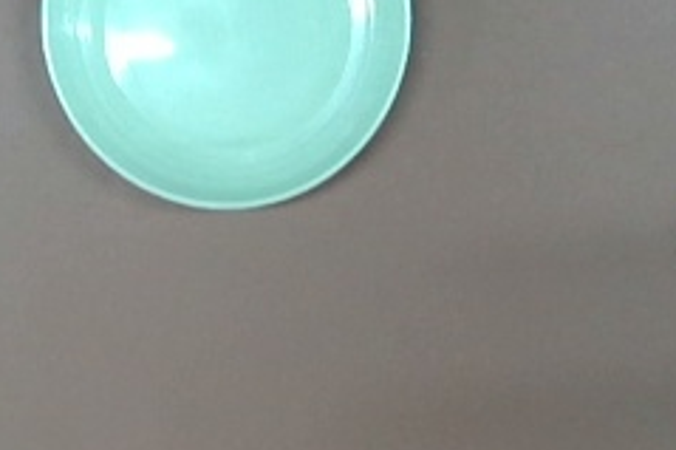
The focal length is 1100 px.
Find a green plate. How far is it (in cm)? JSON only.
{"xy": [227, 15], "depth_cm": 61.0}
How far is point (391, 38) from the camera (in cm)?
59.8
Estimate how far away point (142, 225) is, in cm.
63.5
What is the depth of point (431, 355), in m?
0.648
